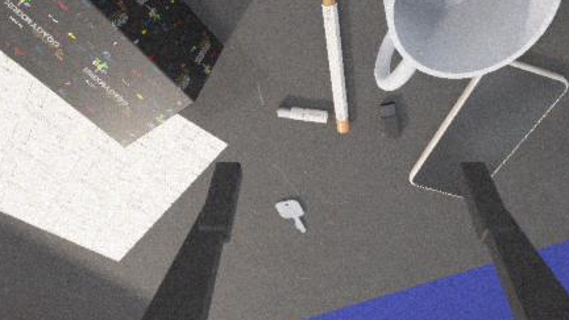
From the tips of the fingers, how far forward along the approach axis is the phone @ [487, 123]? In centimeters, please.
Around 17.5 centimeters forward.

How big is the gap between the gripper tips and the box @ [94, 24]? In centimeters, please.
Around 18.5 centimeters to the box @ [94, 24].

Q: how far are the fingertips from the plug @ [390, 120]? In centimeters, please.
Distance is 22.3 centimeters.

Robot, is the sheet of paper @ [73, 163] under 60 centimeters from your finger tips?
Yes

